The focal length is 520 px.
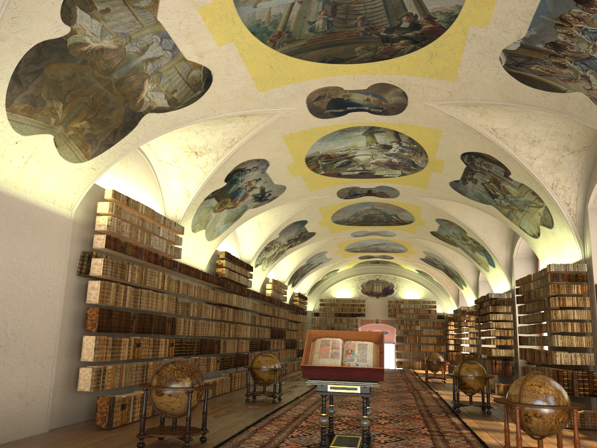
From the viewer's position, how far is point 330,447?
791cm

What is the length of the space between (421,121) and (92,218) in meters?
8.22

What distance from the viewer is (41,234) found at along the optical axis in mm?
9418

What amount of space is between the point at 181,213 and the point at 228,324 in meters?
5.53

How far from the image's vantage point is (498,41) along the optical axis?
9.04m

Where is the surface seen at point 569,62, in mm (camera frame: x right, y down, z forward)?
(4528, -2872, 8625)

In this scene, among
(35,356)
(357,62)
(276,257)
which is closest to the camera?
(35,356)

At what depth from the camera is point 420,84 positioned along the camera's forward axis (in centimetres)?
1135

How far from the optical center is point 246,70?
1062 centimetres

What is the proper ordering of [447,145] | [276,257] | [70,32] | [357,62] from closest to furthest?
[70,32] → [357,62] → [447,145] → [276,257]

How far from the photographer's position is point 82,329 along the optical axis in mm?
10822

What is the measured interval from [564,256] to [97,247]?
12025 mm

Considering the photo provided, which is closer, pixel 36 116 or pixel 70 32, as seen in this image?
pixel 70 32

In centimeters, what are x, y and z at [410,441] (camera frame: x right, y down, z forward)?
(206, 382, 951)

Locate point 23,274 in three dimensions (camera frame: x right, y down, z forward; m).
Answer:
(-4.76, 0.69, 8.95)

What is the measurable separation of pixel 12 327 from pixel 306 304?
2920 centimetres

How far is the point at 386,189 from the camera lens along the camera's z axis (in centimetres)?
1952

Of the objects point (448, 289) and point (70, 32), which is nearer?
point (70, 32)

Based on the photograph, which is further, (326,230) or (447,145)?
(326,230)

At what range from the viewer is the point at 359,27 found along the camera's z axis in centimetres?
956

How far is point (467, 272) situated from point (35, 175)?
2377 centimetres

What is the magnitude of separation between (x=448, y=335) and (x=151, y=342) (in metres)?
28.9

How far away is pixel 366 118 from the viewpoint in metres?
13.4
